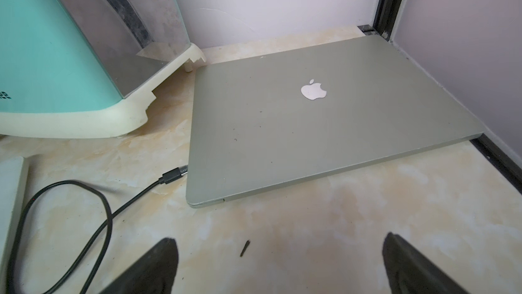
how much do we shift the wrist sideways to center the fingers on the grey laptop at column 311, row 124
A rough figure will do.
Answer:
It's 3 cm right.
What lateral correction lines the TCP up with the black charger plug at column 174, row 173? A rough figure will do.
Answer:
Around 11 cm left.
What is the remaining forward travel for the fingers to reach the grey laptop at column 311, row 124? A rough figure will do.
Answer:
Approximately 17 cm.
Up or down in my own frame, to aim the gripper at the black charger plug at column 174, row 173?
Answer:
Shift down.
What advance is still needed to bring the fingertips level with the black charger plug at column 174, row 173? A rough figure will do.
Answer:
12 cm ahead.
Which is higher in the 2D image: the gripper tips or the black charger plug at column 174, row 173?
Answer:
In the 2D image, the black charger plug at column 174, row 173 appears higher than the gripper tips.
